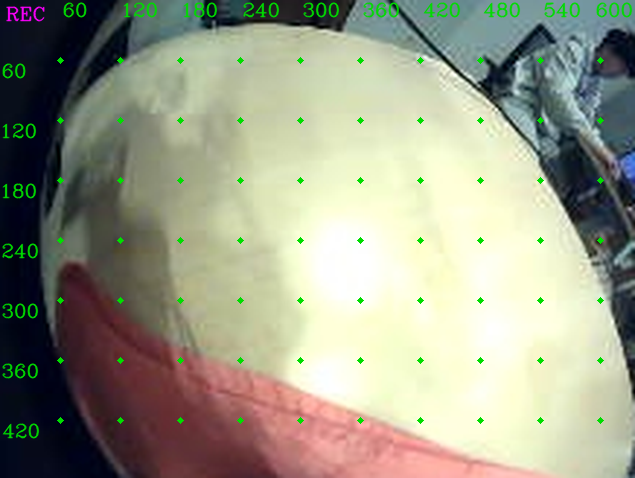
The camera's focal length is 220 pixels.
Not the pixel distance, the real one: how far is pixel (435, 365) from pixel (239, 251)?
about 8.9 centimeters
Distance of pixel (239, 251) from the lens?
about 8.6 centimeters
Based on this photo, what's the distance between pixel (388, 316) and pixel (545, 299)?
about 13.2 centimeters
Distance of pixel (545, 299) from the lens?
about 9.3 centimeters
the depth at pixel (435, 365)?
about 7.4 centimeters
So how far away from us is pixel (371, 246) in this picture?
about 9.4 centimeters
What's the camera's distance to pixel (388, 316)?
about 8.2 centimeters
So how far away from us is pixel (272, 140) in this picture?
about 10.8 centimeters
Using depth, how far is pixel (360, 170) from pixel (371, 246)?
about 4.1 centimeters
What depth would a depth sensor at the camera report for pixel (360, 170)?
about 10.9 centimeters
